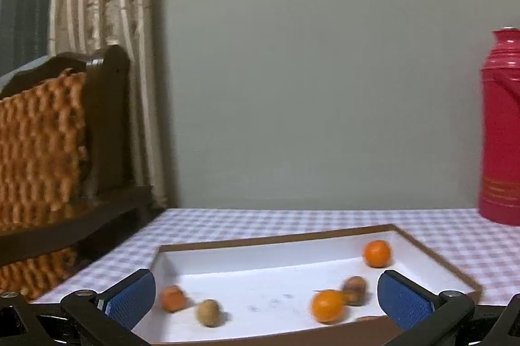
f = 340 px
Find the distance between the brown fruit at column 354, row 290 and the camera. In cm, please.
Close to 34.1 centimetres.
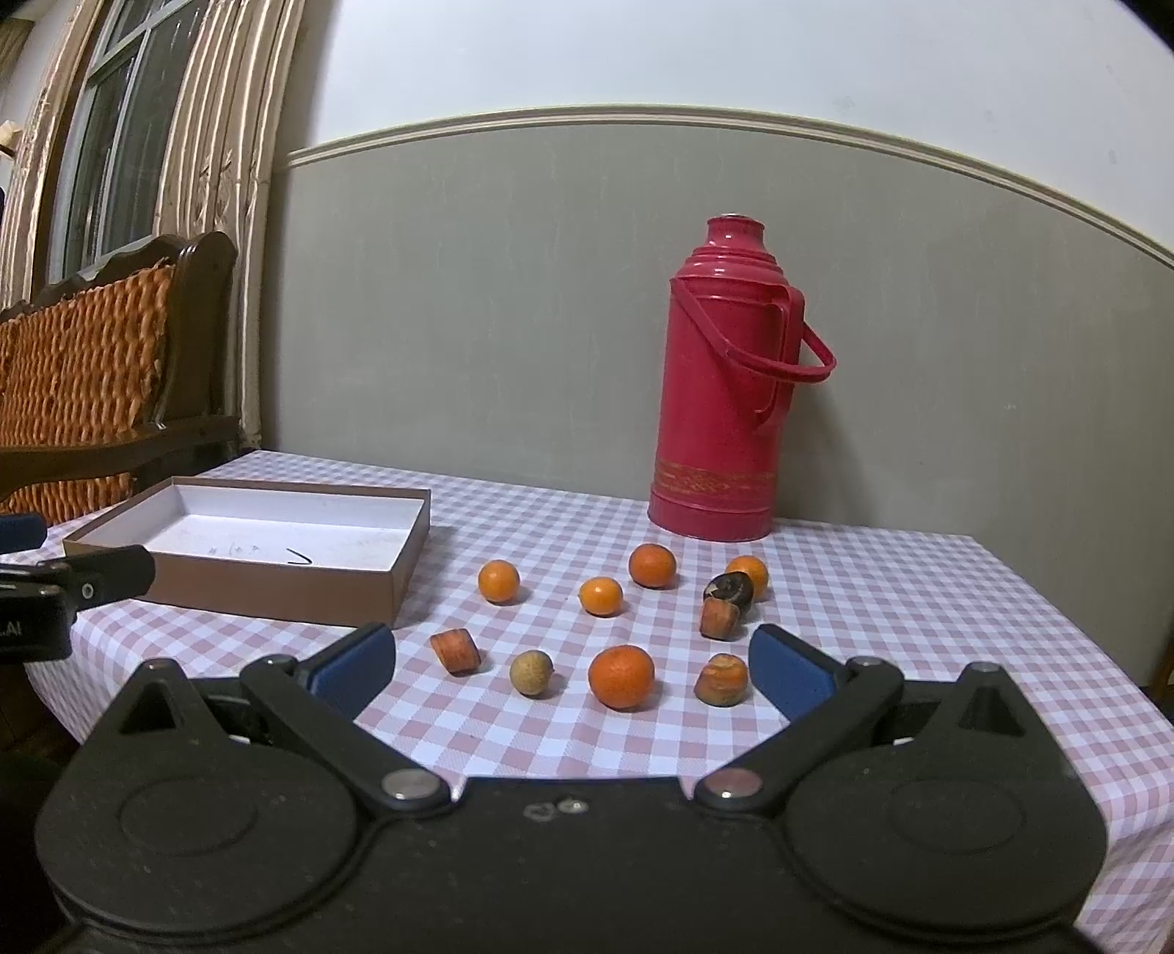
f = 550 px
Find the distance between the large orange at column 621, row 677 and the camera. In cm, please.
Close to 29.7 centimetres.
